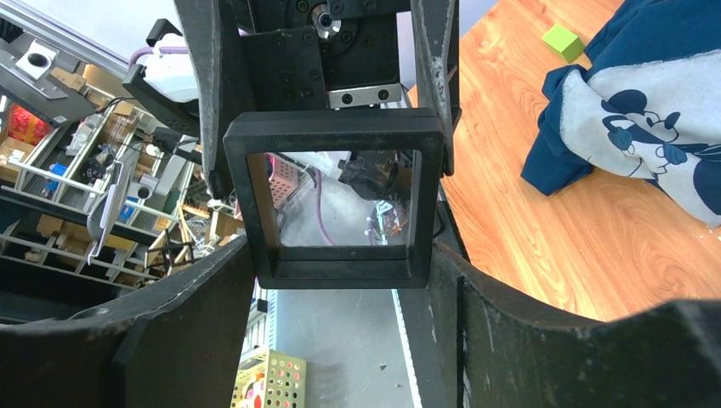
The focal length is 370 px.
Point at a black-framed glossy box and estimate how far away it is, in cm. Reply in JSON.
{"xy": [366, 129], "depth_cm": 11.0}
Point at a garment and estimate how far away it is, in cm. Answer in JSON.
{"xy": [629, 121], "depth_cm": 30.5}
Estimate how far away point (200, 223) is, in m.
3.495
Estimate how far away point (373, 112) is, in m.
0.118
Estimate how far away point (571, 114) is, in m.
0.348
